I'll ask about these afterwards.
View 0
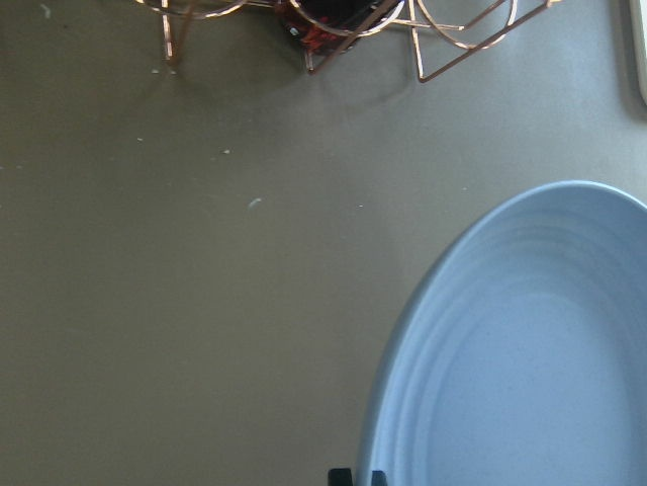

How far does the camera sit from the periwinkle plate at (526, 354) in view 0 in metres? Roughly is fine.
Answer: 0.22
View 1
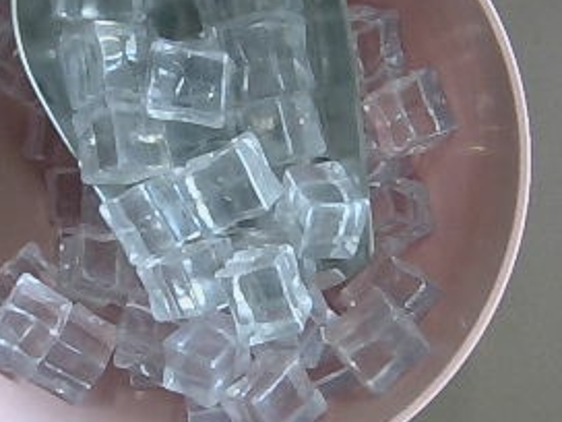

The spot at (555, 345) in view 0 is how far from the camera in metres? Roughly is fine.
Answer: 0.22
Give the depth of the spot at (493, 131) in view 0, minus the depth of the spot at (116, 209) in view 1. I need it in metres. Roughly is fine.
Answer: 0.08
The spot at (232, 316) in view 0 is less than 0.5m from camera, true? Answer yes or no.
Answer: yes
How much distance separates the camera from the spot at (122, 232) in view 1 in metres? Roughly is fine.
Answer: 0.29
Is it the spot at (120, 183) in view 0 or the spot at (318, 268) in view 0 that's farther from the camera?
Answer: spot at (318, 268) in view 0
